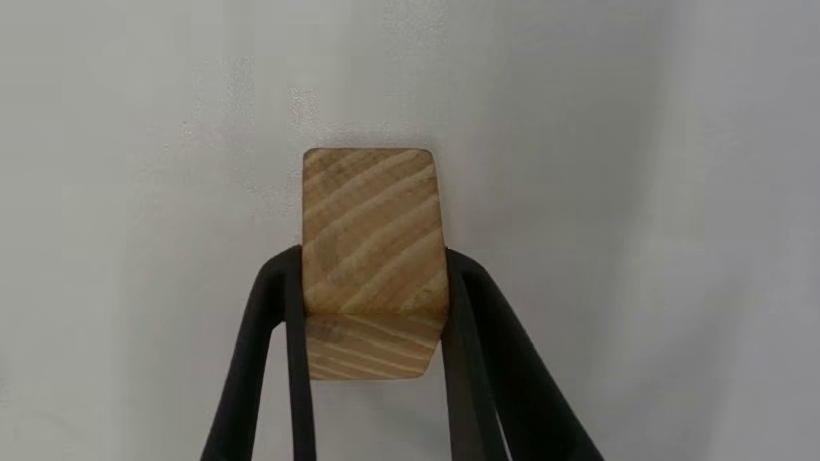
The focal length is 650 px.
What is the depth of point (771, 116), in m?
0.13
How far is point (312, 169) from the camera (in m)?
0.13
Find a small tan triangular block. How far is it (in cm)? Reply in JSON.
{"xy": [375, 228], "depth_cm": 11.6}
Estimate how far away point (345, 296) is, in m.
0.11
